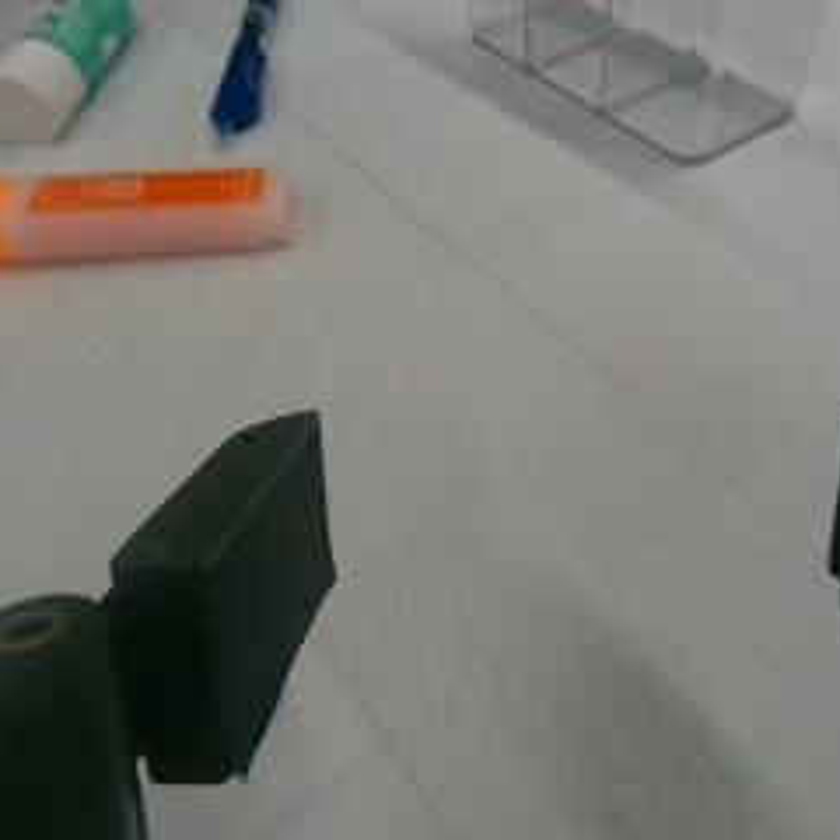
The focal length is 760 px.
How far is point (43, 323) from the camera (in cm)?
20.9
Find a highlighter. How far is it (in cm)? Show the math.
Location: (75, 211)
Edge pixels: (76, 175), (81, 259)
Size in the image = sqrt((81 - 76)**2 + (259 - 175)**2) = 84 px
Actual size ~ 2.5 cm
Depth = focal length * actual size / size in the image = 760 * 2.5 / 84 = 22.6 cm
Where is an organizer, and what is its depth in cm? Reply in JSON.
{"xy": [649, 71], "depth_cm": 26.3}
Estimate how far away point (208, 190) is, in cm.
21.9
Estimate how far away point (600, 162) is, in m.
0.254
